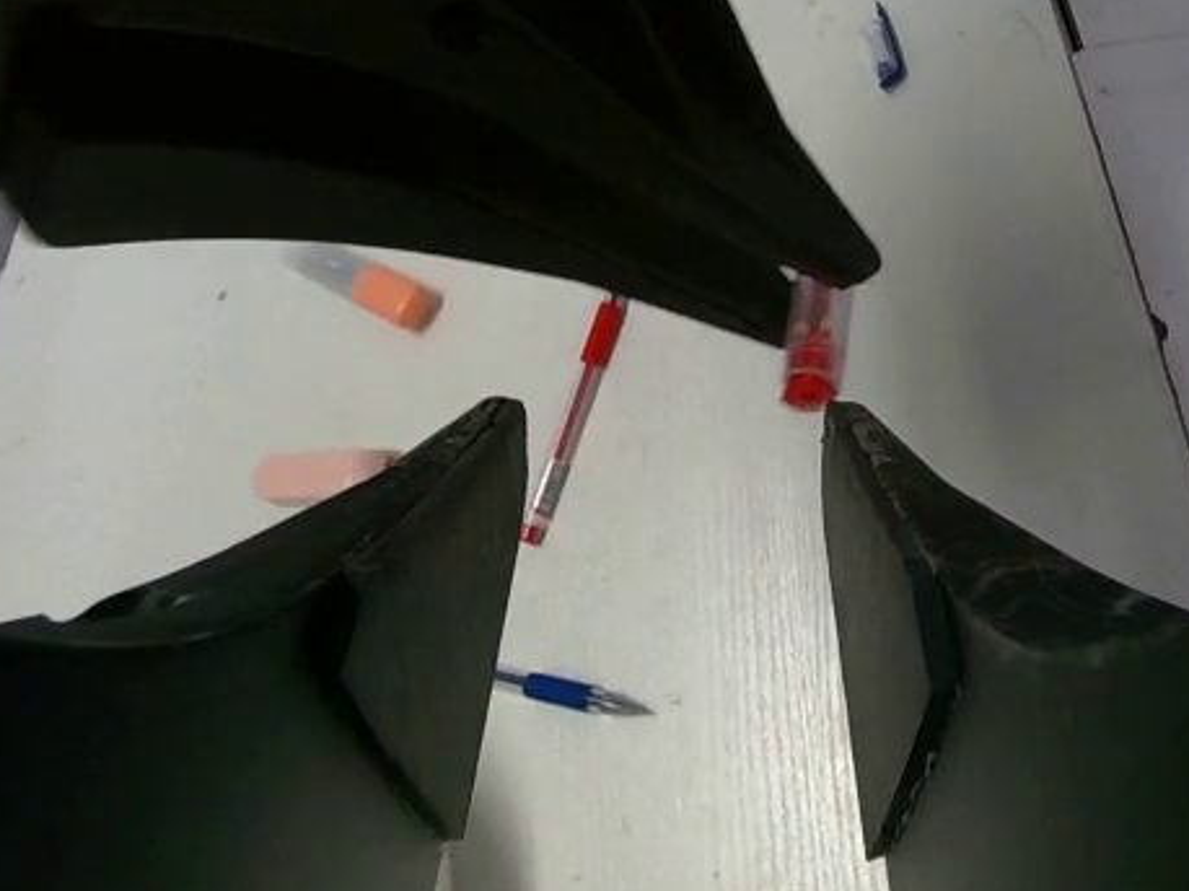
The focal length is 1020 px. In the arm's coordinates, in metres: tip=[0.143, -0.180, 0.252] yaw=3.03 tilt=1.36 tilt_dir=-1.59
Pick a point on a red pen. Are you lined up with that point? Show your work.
Red pen: pixel (560, 462)
Spot straight below the gripper: (976, 648)
Gap right in the image ≈ -0.172 m
Gap up in the image ≈ 0.087 m
Image right, in the arm's axes = (cos(yaw), sin(yaw)) = (cos(3.03), sin(3.03)) = (-0.994, 0.111)
Image up, in the arm's axes = (-sin(yaw), cos(yaw)) = (-0.111, -0.994)
Move = gap right · image right + gap up · image up = -0.172 · (-0.994, 0.111) + 0.087 · (-0.111, -0.994) = (0.161, -0.106) m
Target = tip + move = (0.143, -0.180) + (0.161, -0.106) = (0.304, -0.286) m
Length of the move = √(0.161² + (-0.106)²) = 0.193 m
Lined up (within 0.02 m)? 0.193 ≥ 0.02, so no
